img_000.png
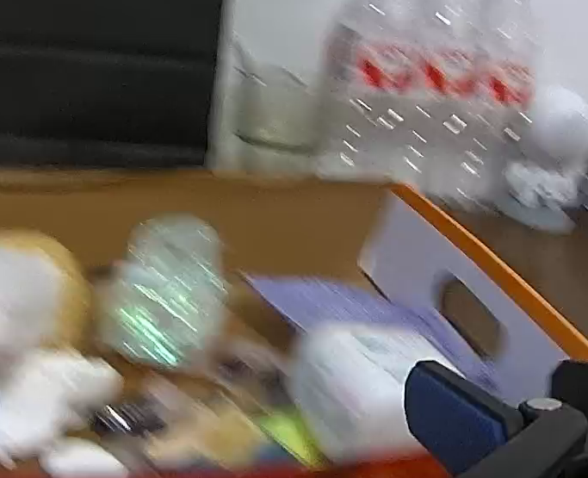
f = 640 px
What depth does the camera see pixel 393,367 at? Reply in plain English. I'd say 23.9 centimeters.
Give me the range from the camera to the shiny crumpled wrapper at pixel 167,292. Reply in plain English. I'd estimate 28.6 centimeters.
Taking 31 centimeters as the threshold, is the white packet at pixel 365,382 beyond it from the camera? No
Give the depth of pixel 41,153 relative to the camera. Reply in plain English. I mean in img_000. It's roughly 40.7 centimeters from the lens.
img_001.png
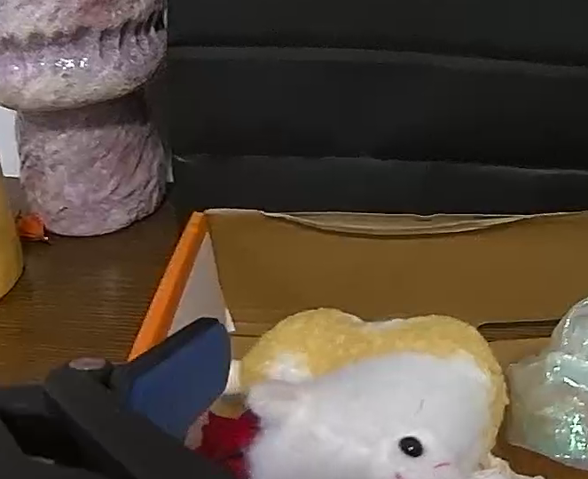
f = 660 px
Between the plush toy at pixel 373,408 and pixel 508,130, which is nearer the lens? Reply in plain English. The plush toy at pixel 373,408 is nearer the lens.
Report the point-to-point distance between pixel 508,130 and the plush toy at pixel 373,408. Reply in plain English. I'd say 22.6 centimeters.
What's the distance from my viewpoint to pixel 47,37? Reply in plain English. Its depth is about 35.2 centimeters.
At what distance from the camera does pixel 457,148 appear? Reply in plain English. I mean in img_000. It's about 57.8 centimeters away.
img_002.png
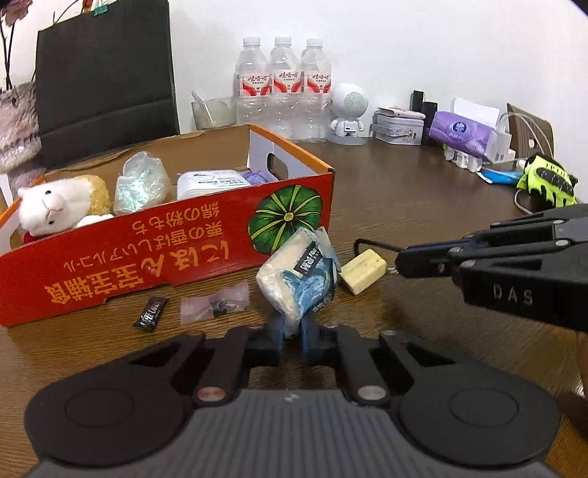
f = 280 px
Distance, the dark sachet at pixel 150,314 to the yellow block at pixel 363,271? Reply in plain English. It's about 15.1 centimeters.
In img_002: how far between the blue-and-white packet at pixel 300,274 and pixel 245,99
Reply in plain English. The distance is about 42.0 centimeters.
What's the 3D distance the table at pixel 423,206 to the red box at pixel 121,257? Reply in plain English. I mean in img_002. My estimate is 32.4 centimeters.
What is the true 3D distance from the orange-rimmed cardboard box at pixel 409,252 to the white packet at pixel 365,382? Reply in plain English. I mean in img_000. Around 17.9 centimeters.
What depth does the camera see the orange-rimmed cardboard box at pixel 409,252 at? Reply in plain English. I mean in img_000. I'd say 39.5 centimeters.
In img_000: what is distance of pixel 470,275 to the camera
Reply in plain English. 34.0 centimeters or so.
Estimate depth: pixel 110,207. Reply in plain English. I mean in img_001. Its depth is about 43.1 centimeters.
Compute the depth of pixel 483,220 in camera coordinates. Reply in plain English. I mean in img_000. It's 58.7 centimeters away.
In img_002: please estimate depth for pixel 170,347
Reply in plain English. 8.1 centimeters, roughly.
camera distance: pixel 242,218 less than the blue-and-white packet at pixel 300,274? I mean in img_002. No
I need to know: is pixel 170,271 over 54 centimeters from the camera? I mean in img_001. No
